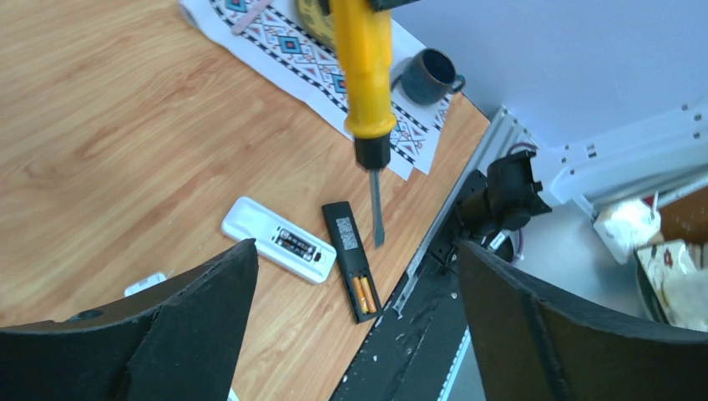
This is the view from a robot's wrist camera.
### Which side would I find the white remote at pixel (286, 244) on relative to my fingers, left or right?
It's left for the white remote at pixel (286, 244).

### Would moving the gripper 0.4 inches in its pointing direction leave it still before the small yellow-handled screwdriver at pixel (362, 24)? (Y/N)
Y

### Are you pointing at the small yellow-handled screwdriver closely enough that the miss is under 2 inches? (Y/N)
N

